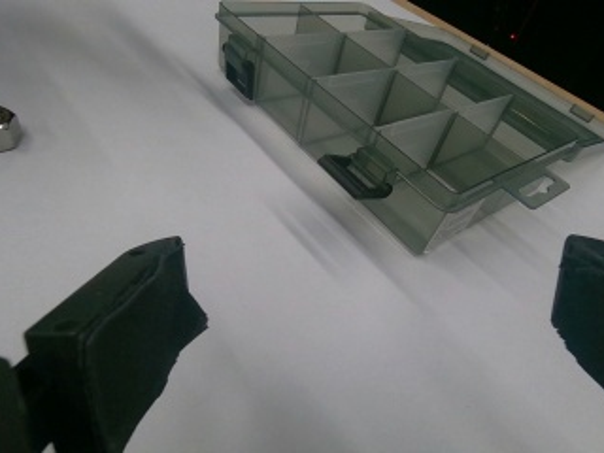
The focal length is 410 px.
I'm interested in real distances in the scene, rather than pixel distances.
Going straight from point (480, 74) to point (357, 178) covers 5.8 inches.
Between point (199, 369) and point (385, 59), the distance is 10.1 inches.
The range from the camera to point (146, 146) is 8.4 inches.
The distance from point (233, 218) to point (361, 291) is 2.6 inches.
